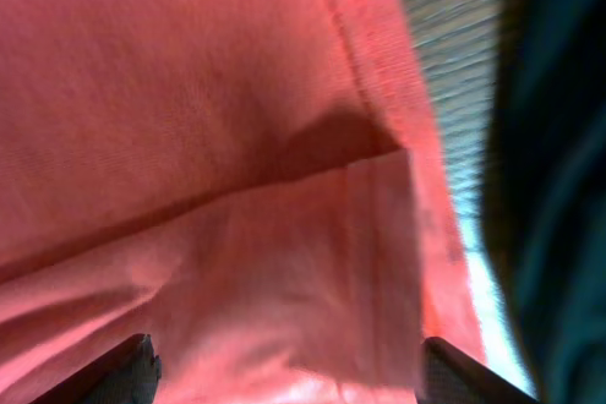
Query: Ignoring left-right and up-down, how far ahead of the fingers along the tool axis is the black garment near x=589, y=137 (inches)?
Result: 0.6
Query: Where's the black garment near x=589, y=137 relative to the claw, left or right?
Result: right
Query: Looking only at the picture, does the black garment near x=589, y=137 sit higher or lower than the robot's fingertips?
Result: higher
